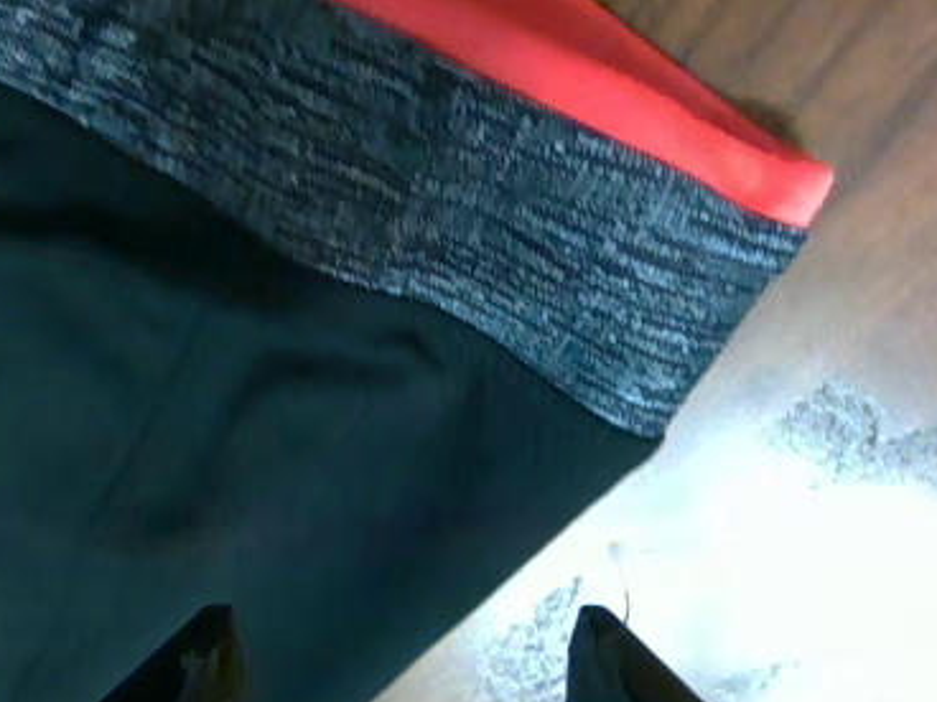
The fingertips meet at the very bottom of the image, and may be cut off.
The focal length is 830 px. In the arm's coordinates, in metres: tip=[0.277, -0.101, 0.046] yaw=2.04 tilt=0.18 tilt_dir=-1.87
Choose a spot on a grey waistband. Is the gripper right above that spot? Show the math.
Grey waistband: at (401, 174)
Where the gripper would land: (449, 469)
Offset right in the image ≈ -0.008 m
Offset up in the image ≈ 0.052 m
Image right, in the arm's axes = (cos(yaw), sin(yaw)) = (cos(2.04), sin(2.04)) = (-0.452, 0.892)
Image up, in the arm's axes = (-sin(yaw), cos(yaw)) = (-0.892, -0.452)
Move = offset right · image right + offset up · image up = -0.008 · (-0.452, 0.892) + 0.052 · (-0.892, -0.452) = (-0.043, -0.031) m
Goal = tip + move = (0.277, -0.101) + (-0.043, -0.031) = (0.234, -0.132) m
Distance to move = √((-0.043)² + (-0.031)²) = 0.053 m
Lined up (within 0.02 m)? 0.053 ≥ 0.02, so no
